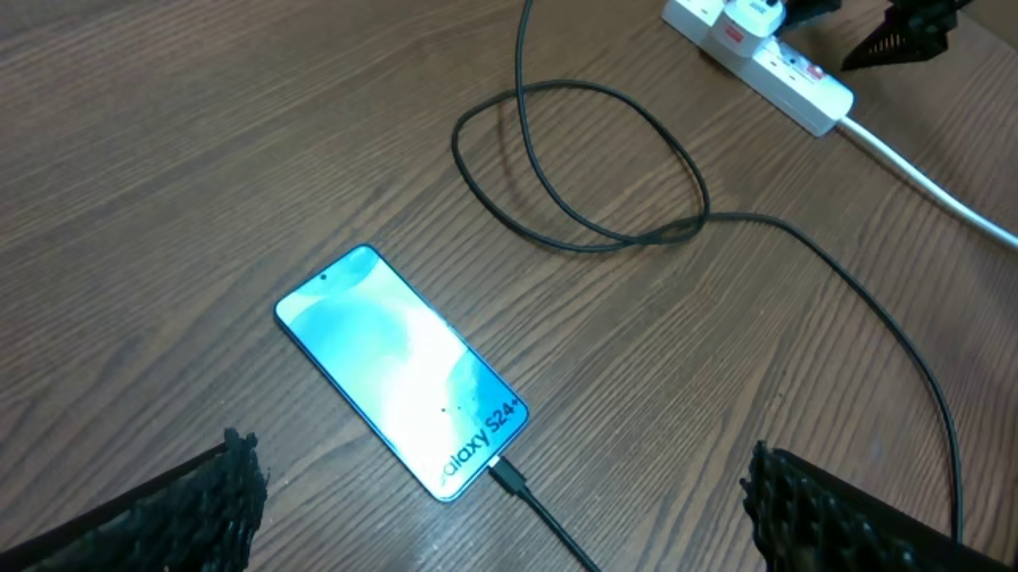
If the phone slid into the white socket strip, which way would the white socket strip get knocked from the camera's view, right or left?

right

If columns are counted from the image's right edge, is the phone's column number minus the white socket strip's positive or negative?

positive

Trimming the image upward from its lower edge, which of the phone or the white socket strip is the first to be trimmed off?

the phone

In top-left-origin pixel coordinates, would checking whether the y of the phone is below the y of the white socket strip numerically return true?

no

